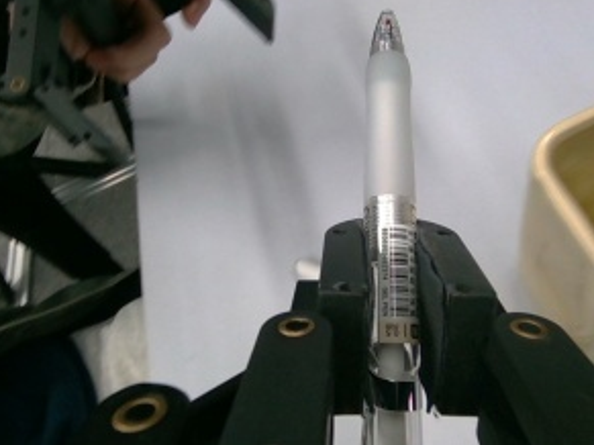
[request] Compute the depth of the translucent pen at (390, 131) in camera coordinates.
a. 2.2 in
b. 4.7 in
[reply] b.
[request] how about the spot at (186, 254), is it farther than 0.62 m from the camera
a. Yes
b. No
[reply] b.
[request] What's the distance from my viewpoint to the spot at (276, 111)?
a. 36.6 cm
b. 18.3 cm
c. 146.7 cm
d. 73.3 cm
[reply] a.
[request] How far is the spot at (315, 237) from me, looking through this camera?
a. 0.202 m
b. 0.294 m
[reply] b.
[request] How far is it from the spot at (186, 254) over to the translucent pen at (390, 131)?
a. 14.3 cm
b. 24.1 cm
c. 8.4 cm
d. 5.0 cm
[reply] b.
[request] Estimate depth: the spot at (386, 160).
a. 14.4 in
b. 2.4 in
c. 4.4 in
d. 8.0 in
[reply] c.
